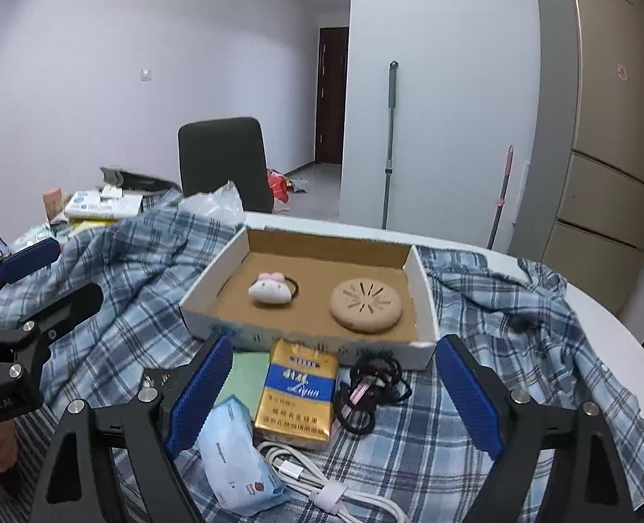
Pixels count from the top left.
The image puts the point at x=299, y=121 at a depth of 136.7 in.
Measured from the camera, the point at x=400, y=91 is 45.0 in away.
The depth of the dark chair at pixel x=224, y=162 is 41.5 in.
The image puts the gold cigarette pack at pixel x=298, y=396 at a depth of 7.7 in.
In the depth comparison of the mop at pixel x=391, y=144 and the blue plaid shirt at pixel x=124, y=301, the closer one is the blue plaid shirt.
Seen from the camera, the shallow cardboard box at pixel x=421, y=280 lies at a depth of 12.4 in.
Measured point to point, the gold cigarette pack at pixel x=298, y=396 and the blue plaid shirt at pixel x=124, y=301 are 10.0 in apart.
From the lens, the blue tissue pack at pixel x=236, y=459 is about 5.5 in away.
